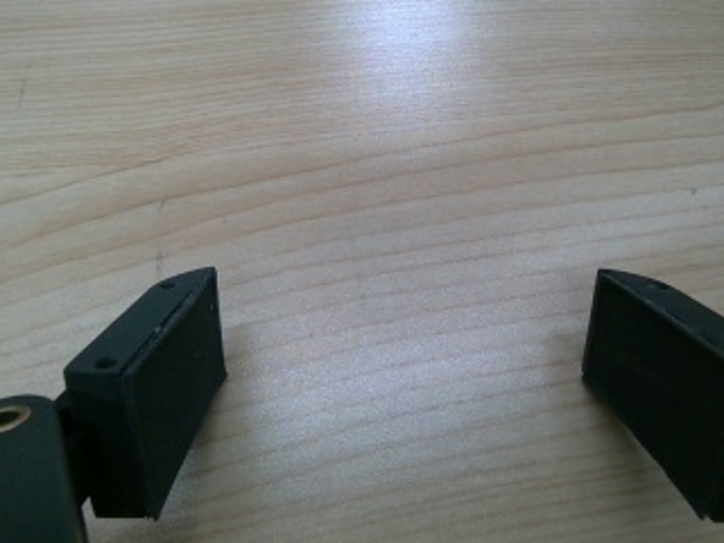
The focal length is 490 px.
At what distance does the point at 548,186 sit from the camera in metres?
0.128

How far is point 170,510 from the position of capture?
0.303ft

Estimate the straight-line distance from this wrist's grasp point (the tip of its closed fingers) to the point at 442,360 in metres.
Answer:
0.016

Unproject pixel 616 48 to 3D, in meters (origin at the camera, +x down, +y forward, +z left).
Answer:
(-0.070, 0.153, -0.080)

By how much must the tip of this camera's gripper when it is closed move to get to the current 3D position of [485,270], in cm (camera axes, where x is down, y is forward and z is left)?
(-0.8, 0.3, -1.9)

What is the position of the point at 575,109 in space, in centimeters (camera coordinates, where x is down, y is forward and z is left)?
(-4.6, 14.0, -6.1)

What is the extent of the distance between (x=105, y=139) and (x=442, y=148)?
0.093 m

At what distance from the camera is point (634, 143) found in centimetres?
13.5

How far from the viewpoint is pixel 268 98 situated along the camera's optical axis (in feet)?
0.468

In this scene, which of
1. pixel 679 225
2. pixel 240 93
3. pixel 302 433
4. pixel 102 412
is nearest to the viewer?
pixel 102 412

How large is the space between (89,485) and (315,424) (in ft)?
0.146

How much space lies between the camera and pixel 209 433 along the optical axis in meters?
0.099

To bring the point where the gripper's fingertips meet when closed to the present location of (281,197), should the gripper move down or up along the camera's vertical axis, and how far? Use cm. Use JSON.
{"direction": "up", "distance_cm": 2.6}

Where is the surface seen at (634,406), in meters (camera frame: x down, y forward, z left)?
(0.022, 0.079, -0.044)

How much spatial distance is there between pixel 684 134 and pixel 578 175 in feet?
0.118

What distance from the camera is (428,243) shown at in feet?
0.392

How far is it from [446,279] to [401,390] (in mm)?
28

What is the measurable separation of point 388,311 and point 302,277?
2.2cm

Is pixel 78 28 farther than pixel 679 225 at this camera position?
Yes

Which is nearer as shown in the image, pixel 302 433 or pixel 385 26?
pixel 302 433

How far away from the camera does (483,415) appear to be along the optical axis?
10.0 cm

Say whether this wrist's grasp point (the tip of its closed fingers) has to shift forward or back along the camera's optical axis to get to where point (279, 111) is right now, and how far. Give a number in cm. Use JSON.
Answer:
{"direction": "forward", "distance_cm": 2.6}

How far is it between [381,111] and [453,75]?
0.087 feet

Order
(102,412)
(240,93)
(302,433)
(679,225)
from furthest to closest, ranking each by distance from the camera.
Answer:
(240,93) → (679,225) → (302,433) → (102,412)

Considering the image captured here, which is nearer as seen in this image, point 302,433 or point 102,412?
point 102,412

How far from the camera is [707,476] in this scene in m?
0.065

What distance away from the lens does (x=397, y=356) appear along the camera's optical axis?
10.6 centimetres
